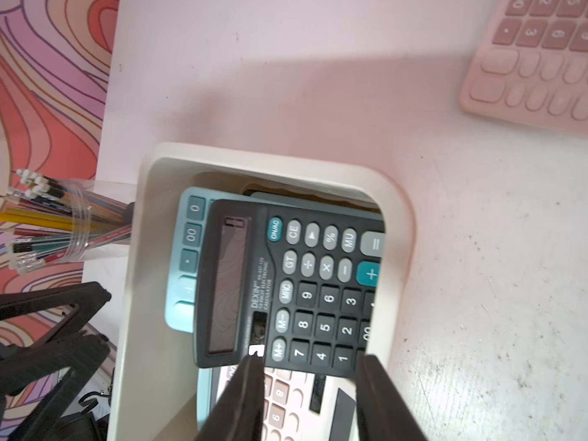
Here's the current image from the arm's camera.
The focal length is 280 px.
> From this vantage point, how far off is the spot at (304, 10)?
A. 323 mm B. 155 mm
A
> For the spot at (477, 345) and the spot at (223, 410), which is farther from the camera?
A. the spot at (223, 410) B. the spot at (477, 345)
B
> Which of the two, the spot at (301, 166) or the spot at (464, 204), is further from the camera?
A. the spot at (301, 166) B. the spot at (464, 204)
B
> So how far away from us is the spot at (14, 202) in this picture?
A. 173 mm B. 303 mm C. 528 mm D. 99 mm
B
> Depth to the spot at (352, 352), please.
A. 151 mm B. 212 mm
B
